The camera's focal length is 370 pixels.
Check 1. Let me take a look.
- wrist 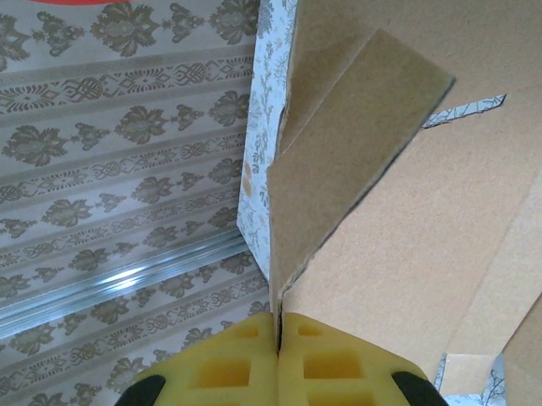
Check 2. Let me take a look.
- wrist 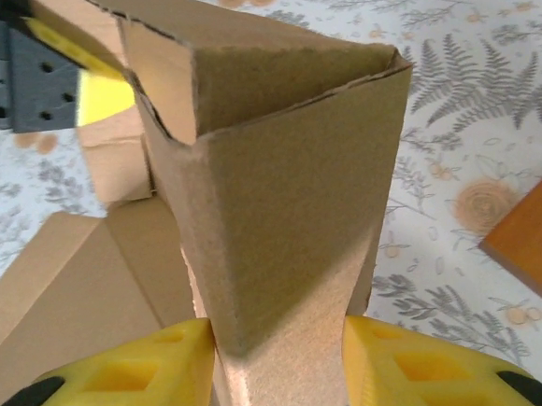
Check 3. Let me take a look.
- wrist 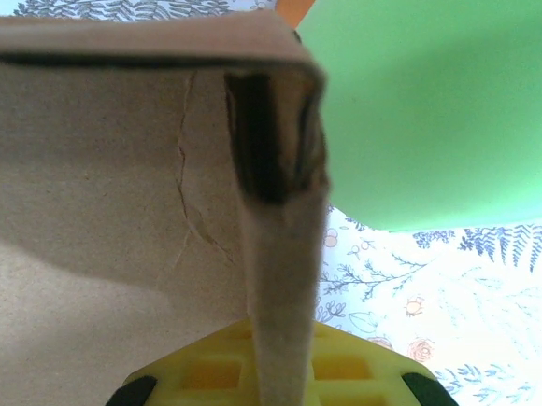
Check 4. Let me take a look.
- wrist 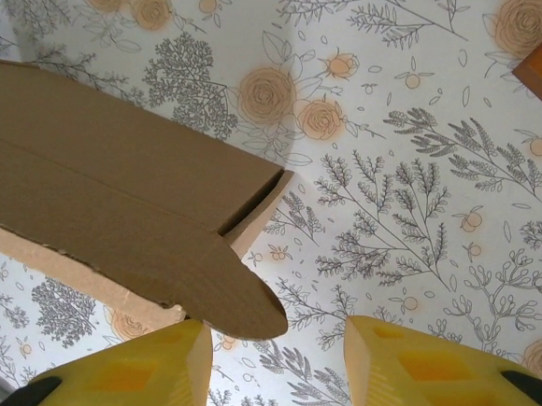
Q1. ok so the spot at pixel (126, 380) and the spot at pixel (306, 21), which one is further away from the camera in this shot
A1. The spot at pixel (306, 21), by depth.

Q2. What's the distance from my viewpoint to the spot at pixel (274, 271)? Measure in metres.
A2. Approximately 0.261 meters.

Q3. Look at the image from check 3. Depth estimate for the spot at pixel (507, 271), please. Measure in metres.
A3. It's about 0.327 meters away.

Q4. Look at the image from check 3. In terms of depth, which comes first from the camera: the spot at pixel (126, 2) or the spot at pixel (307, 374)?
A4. The spot at pixel (307, 374).

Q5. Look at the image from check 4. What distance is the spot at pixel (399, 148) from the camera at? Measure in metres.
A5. It's roughly 0.241 meters from the lens.

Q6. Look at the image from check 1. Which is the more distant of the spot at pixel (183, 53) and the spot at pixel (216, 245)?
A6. The spot at pixel (216, 245) is farther.

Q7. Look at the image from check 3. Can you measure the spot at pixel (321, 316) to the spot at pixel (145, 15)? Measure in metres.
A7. Just about 0.268 meters.

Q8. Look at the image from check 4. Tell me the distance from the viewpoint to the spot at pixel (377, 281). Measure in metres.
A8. Roughly 0.249 meters.

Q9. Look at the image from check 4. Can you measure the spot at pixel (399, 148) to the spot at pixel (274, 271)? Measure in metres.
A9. It's about 0.120 meters.

